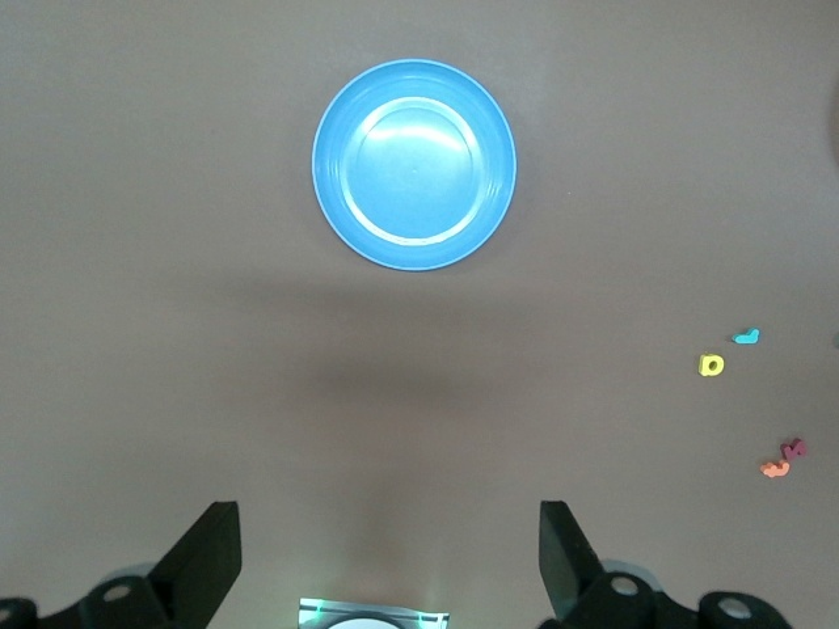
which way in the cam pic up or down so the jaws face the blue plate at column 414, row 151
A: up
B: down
A
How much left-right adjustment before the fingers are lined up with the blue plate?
right: 0.1 cm
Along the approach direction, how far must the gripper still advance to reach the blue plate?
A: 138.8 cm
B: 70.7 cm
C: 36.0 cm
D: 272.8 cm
C
